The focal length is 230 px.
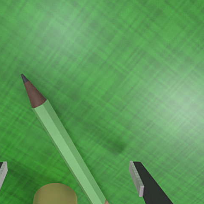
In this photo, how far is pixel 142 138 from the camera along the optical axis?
0.501ft

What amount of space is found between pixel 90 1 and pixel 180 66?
0.202 feet

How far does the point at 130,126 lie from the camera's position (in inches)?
5.83

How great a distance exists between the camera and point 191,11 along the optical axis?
0.422ft

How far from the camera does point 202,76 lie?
14.3 centimetres

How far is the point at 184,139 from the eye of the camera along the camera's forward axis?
0.517 feet

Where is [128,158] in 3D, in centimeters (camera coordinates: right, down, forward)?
(1.7, 3.7, 15.7)

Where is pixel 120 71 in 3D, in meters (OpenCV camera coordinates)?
(0.010, -0.017, 0.134)

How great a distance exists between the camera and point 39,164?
0.148 meters

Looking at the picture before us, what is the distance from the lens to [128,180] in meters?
0.163

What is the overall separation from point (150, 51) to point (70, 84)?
0.047 m

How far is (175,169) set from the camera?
0.166m
